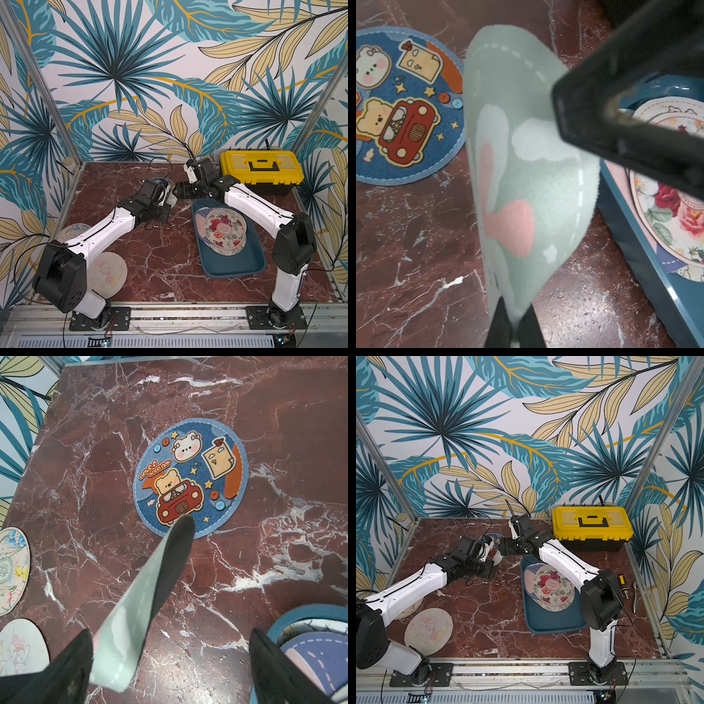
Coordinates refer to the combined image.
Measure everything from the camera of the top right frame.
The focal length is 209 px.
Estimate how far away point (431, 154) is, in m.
0.235
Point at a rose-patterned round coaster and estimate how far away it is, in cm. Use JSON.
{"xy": [683, 222], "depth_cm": 23.7}
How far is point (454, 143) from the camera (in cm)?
24.1
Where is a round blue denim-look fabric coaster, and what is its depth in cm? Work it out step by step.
Pixel: (382, 106)
Opposite edges: (381, 26), (384, 185)
Apparent size = √((384 − 381)² + (185 − 26)²) = 159 px
True size ≈ 18.3 cm
Depth = focal length × true size / apparent size = 209 × 18.3 / 159 = 24.1 cm
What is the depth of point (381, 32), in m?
0.251
